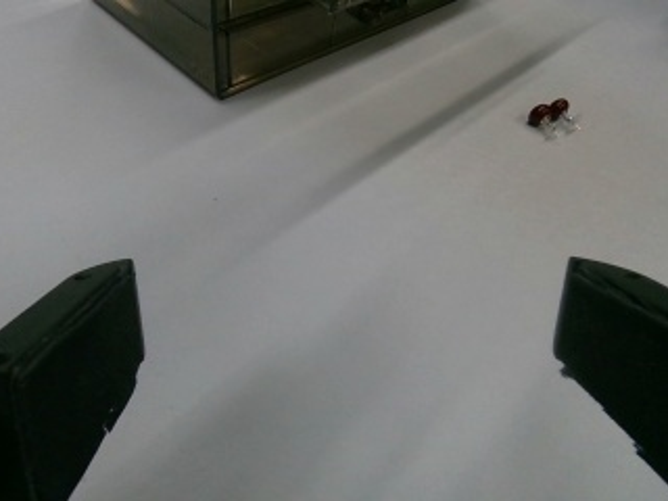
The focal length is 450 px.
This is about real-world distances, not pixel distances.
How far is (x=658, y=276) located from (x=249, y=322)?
0.547 ft

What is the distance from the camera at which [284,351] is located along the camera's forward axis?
14.9 cm

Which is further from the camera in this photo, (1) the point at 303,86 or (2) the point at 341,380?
(1) the point at 303,86

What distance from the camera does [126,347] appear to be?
79 millimetres

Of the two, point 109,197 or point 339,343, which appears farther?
point 109,197

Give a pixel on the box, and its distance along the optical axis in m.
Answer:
(276, 32), 0.225 m

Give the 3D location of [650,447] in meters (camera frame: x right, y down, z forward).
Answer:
(0.050, 0.032, 0.076)

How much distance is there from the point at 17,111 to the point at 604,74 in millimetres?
337

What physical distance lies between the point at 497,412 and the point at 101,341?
0.123 meters

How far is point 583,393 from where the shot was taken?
15.6cm

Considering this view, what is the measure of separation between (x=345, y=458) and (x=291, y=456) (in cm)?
1.6

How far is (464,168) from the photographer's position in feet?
0.725

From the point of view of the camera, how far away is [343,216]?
0.624 ft

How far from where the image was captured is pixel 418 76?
10.54 inches

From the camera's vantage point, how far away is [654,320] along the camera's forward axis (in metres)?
0.073

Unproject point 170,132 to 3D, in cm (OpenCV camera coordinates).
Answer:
(-7.7, -5.6, 20.8)

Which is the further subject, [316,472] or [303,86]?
[303,86]

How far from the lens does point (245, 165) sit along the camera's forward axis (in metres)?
0.201
